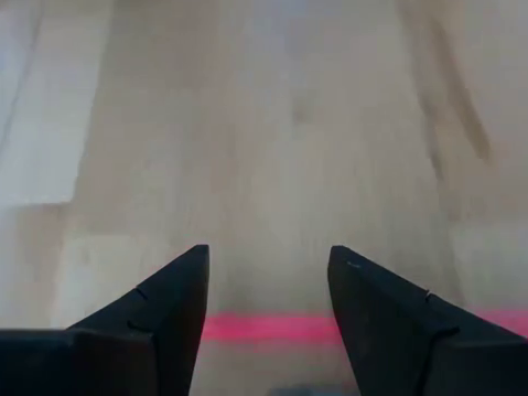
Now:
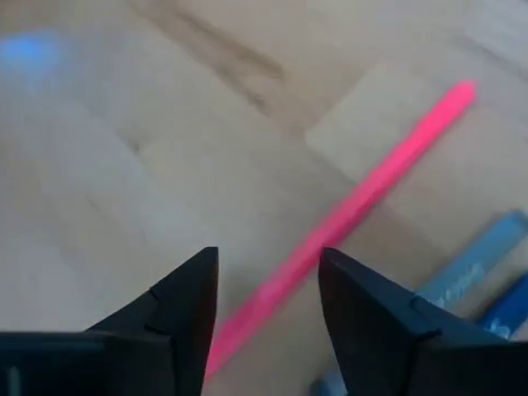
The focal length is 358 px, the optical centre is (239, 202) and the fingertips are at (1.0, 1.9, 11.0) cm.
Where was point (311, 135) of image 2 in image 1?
[457, 225]
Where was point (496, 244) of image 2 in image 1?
out of view
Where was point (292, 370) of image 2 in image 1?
out of view
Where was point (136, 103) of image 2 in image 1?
[326, 81]
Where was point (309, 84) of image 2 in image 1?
[501, 182]
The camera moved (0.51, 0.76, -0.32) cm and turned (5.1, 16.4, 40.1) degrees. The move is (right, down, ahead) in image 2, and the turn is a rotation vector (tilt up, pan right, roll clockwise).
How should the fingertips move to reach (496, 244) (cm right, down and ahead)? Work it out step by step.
Match in image 1: out of view, so can't triangulate
Estimated depth ≈ 10.4 cm
Right of the camera = (x - centre x) * depth / focal length = (496 - 239) * 10.4 / 358 = 7.5 cm
Down from the camera = (y - centre y) * depth / focal length = (244 - 202) * 10.4 / 358 = 1.2 cm
From the fingertips = (right, down, depth) - fingertips = (7.5, 1.2, 10.4) - (1.0, 1.9, 11.0) = (6.5, -0.7, -0.6) cm
Is that point where the fingertips would close? no
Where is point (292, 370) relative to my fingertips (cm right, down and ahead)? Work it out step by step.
Match in image 1: out of view, so can't triangulate
Estimated depth ≈ 10.6 cm
Right of the camera = (x - centre x) * depth / focal length = (292 - 239) * 10.6 / 358 = 1.6 cm
Down from the camera = (y - centre y) * depth / focal length = (370 - 202) * 10.6 / 358 = 5.0 cm
From the fingertips = (right, down, depth) - fingertips = (1.6, 5.0, 10.6) - (1.0, 1.9, 11.0) = (0.6, 3.1, -0.4) cm
Is that point where the fingertips would close? no
